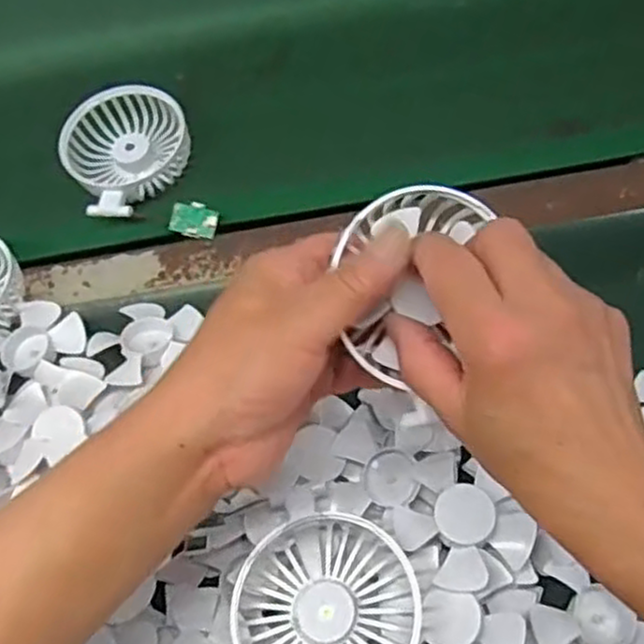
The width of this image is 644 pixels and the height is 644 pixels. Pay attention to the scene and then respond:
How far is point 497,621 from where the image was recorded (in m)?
0.365

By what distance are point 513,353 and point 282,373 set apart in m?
0.089

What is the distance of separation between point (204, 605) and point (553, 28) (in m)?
0.489

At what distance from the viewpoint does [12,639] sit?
0.285 metres

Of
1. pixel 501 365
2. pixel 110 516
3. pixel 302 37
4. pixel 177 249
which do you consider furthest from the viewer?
pixel 302 37

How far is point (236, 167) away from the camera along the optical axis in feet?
1.773

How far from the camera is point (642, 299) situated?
0.460 m

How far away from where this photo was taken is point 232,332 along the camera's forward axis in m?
0.280

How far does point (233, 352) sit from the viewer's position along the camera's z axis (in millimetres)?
278

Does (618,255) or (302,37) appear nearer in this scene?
(618,255)

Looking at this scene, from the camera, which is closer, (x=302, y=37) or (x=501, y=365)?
(x=501, y=365)

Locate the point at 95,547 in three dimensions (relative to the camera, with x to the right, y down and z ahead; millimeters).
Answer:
(-85, 84, 284)

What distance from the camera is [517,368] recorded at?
248 millimetres

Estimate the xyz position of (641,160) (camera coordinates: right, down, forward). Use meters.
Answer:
(0.231, -0.117, 0.505)

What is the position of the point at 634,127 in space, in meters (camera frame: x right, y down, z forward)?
(0.231, -0.144, 0.517)

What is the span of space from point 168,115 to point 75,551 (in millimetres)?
355

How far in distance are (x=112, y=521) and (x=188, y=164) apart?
0.328 meters

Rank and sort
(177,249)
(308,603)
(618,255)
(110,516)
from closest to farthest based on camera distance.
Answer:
(110,516) → (308,603) → (618,255) → (177,249)

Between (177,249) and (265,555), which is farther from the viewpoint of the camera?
(177,249)

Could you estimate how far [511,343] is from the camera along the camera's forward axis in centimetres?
24.9

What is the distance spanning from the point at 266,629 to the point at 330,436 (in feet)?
0.337

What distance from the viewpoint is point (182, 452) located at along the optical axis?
27.9cm

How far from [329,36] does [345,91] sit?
5.9 cm
